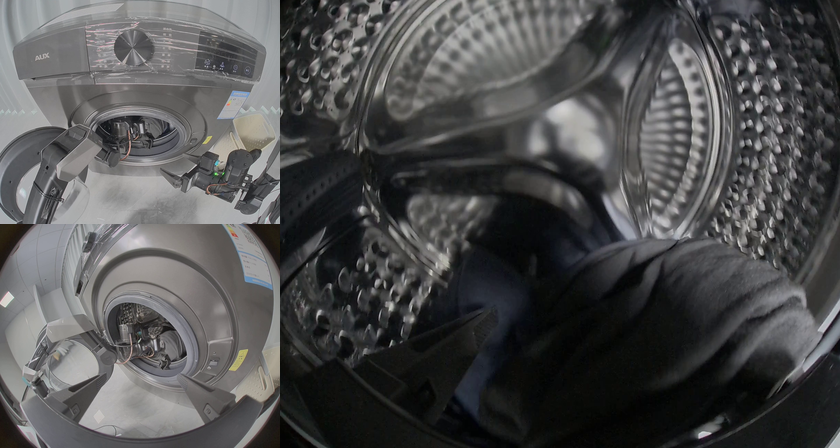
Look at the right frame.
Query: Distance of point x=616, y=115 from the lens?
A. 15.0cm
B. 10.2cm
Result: A
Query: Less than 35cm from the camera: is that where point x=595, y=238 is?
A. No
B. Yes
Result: B
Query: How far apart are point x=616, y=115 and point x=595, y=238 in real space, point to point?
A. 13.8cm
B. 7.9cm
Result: A
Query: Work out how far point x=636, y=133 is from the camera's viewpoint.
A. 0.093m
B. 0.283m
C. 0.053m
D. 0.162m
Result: D
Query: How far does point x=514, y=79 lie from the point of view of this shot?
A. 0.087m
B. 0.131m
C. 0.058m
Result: B
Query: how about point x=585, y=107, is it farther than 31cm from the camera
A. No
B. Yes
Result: A
